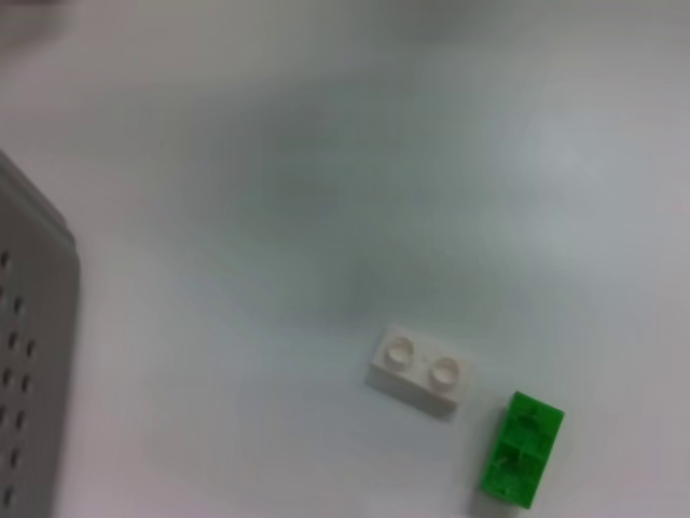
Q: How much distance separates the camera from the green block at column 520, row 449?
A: approximately 0.203 m
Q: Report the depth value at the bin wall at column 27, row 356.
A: approximately 0.193 m
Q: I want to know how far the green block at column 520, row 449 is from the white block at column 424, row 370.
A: approximately 0.037 m
